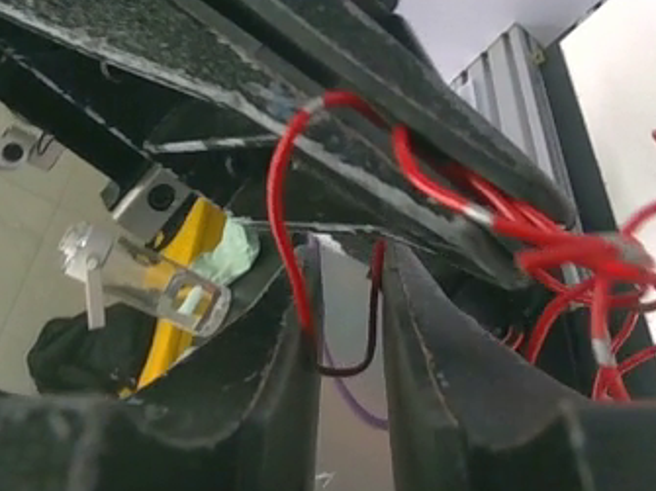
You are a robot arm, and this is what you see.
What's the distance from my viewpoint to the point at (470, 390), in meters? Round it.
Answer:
About 0.08 m.
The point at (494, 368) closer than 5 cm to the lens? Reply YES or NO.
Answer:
NO
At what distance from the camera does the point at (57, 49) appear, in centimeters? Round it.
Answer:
13 cm, roughly.
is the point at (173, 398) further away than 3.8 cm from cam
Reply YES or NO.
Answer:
YES
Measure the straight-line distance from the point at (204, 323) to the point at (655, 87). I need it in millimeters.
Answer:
About 592 mm.
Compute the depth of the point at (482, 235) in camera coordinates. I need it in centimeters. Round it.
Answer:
Around 9 cm.
